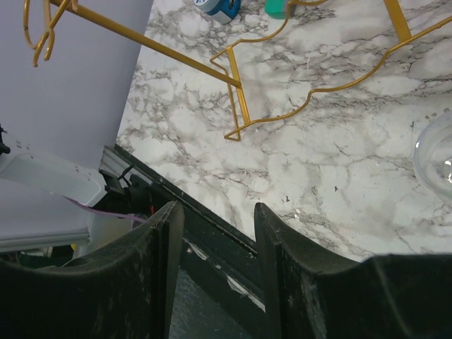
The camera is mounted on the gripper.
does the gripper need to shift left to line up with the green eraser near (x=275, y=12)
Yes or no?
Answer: no
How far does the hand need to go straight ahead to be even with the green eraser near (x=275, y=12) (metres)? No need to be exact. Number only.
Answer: 0.42
